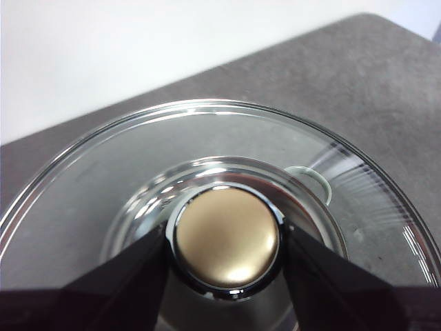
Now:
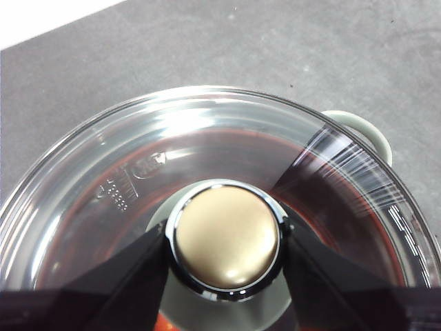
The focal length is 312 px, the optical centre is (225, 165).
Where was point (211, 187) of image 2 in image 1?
moved
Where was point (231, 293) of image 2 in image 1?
moved
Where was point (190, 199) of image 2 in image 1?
moved
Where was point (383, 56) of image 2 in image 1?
[353, 129]
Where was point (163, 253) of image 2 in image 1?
on the gripper
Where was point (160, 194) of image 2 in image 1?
hidden
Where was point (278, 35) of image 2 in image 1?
hidden
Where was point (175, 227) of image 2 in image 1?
moved
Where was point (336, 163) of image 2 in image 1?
[295, 196]
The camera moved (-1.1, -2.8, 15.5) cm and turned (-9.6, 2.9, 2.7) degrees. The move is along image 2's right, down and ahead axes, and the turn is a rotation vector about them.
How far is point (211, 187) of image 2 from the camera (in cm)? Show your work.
Same point in image 1: it moved, so can't triangulate
Estimated depth ≈ 11.5 cm
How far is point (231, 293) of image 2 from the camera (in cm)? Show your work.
Same point in image 1: it moved, so can't triangulate
Estimated depth ≈ 10.0 cm
